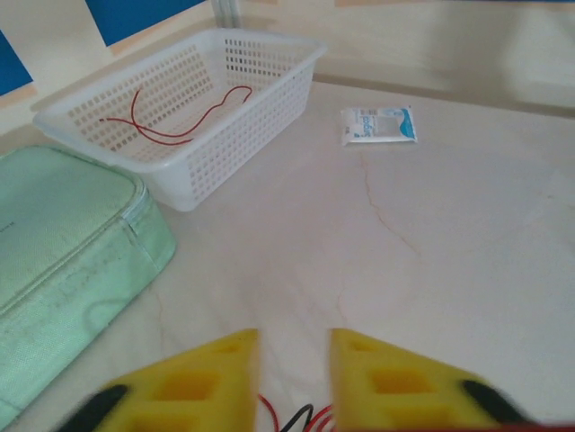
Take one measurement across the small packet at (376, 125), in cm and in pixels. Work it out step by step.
Real size ≈ 10.0 cm
Opposite edges: (343, 127), (412, 123)
Apparent size = sqrt((412 - 343)^2 + (127 - 123)^2) = 69 px
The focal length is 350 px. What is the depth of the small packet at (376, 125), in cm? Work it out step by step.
Depth = focal length * real size / apparent size = 350 * 10.0 / 69 = 50.7 cm
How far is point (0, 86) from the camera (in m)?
0.452
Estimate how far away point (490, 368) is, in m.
0.273
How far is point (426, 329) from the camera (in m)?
0.300
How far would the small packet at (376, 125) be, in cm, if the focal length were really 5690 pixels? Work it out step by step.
Depth = focal length * real size / apparent size = 5690 * 10.0 / 69 = 824.6 cm
